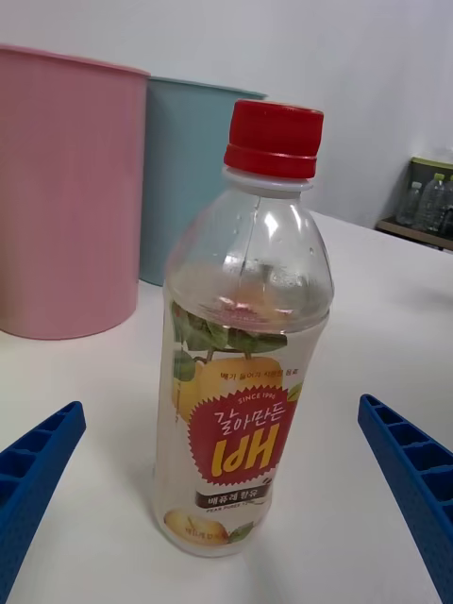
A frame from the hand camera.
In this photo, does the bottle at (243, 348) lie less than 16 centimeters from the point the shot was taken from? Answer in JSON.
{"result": true}
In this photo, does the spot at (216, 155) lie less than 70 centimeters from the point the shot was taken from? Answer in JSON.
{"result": true}
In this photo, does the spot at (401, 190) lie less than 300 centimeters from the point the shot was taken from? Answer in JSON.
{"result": true}
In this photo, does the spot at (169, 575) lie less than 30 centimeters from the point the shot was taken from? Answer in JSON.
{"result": true}
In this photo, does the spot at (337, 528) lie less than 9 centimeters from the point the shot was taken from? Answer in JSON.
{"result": false}
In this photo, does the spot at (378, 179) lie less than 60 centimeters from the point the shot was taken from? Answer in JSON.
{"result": false}
